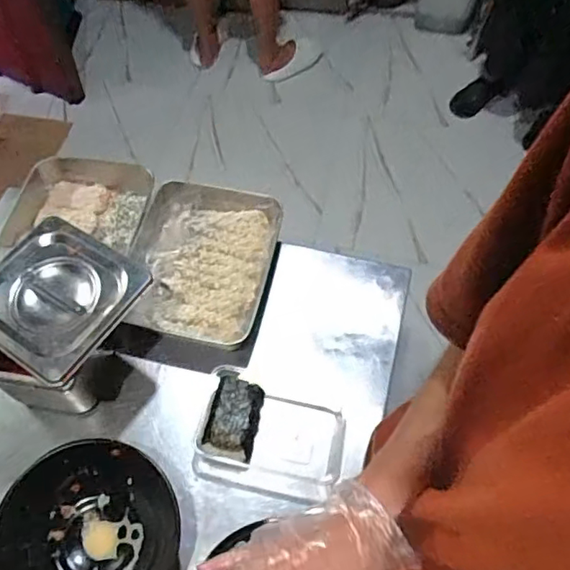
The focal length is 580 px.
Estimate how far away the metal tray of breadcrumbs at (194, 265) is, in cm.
81.1
